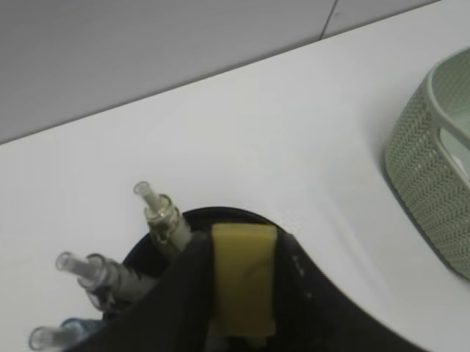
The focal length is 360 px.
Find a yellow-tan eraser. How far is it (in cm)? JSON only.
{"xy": [244, 275], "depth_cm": 10.6}
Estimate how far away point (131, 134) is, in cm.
27.4
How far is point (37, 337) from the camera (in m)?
0.09
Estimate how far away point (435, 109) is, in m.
0.20
